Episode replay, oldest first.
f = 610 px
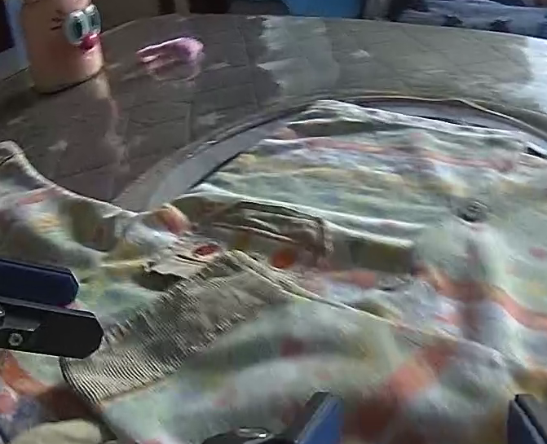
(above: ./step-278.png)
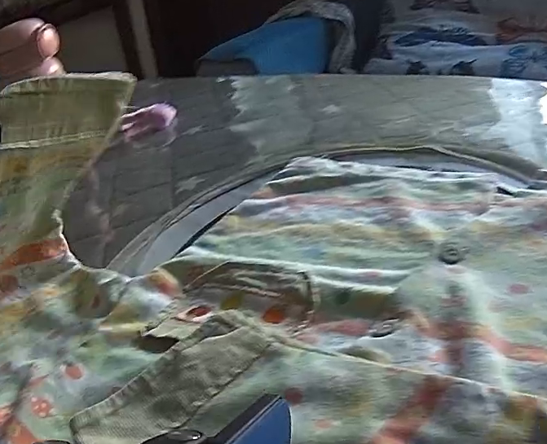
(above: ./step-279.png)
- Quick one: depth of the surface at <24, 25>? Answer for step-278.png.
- 600 mm
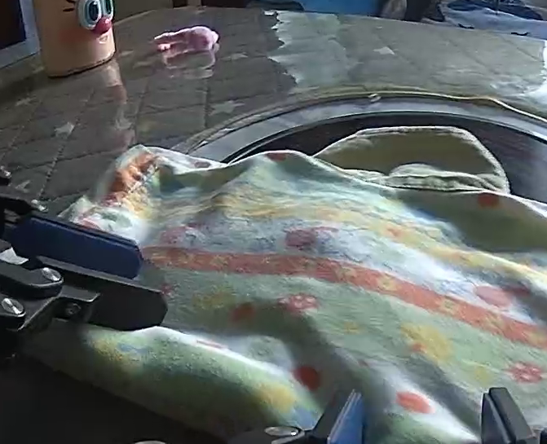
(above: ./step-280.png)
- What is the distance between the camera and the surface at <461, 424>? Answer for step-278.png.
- 177 mm
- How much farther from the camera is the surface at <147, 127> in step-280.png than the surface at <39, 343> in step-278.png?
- 221 mm
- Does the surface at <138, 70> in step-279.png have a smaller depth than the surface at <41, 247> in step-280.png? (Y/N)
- N
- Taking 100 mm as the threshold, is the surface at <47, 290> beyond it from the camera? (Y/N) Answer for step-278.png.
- Y
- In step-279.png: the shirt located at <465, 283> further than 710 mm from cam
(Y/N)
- N
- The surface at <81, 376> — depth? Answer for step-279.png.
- 285 mm
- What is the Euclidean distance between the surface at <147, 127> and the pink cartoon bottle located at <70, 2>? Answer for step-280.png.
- 237 mm
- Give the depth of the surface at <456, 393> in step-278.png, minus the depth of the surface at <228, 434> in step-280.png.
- 26 mm
